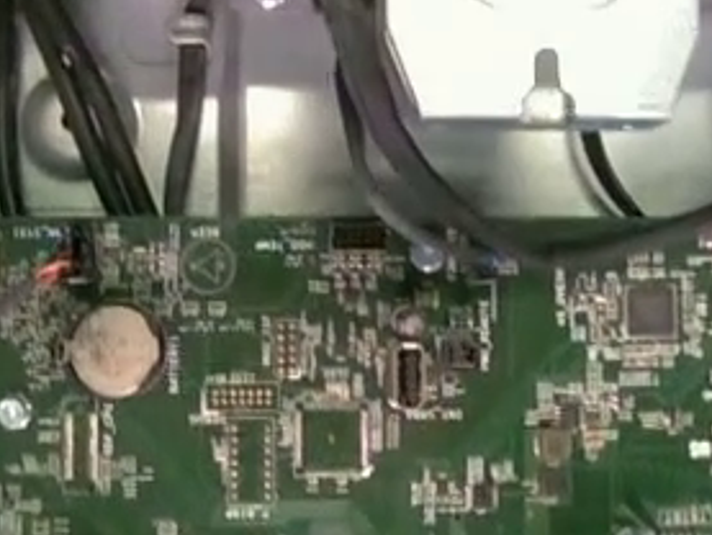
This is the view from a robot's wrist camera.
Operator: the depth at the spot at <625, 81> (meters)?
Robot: about 0.156 meters
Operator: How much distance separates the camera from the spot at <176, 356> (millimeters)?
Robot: about 232 millimeters
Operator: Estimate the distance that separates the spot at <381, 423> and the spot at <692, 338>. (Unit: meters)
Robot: about 0.075 meters
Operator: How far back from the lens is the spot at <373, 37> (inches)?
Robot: about 6.5 inches
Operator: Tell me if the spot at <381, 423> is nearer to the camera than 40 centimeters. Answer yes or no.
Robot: yes
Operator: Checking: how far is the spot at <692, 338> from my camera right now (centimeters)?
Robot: about 23.9 centimeters
